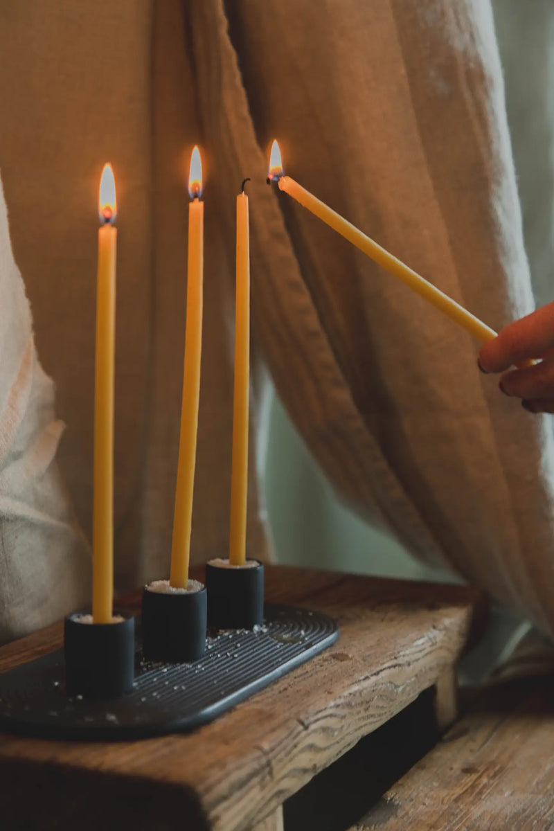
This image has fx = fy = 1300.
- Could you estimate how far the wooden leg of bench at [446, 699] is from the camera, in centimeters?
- Approximately 80.1 cm.
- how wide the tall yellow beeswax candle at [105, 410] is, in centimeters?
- Looks like 0.8 cm.
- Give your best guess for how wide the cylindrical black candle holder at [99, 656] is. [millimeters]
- Approximately 32 mm.
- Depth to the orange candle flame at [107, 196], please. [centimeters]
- Somewhere near 59.1 cm.
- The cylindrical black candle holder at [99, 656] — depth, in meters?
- 0.603 m, roughly.
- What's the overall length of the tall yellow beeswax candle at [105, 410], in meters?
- Around 0.206 m, longest side.
